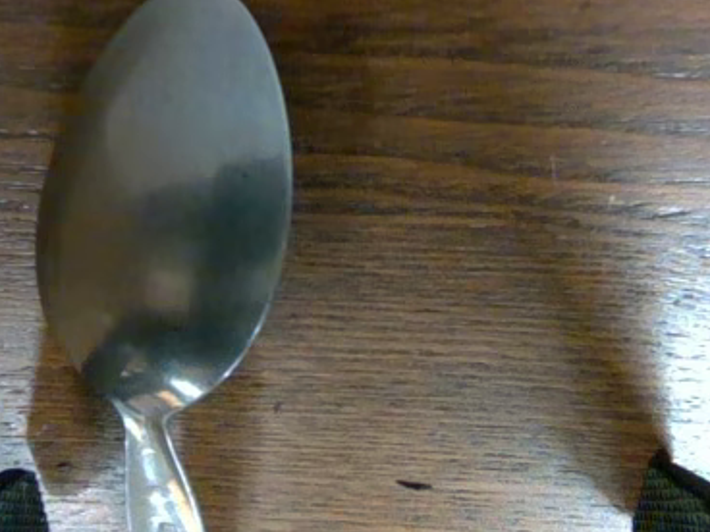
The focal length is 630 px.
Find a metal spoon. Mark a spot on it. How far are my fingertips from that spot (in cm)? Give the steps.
Where the fingertips would meet: pixel (339, 500), depth ≈ 9.5 cm
Metal spoon: pixel (164, 207), depth ≈ 6.9 cm
Forward = object depth − fingertip depth = 6.9 − 9.5 = -2.6 cm
Right of the fingertips ≈ -1.9 cm
Down from the fingertips ≈ -4.2 cm
Straight-line distance = √(forward² + right² + down²) = √((-2.6)² + (-1.9)² + (-4.2)²) = 5.3 cm
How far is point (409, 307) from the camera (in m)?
0.082
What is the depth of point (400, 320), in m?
0.084
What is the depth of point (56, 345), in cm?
8.7
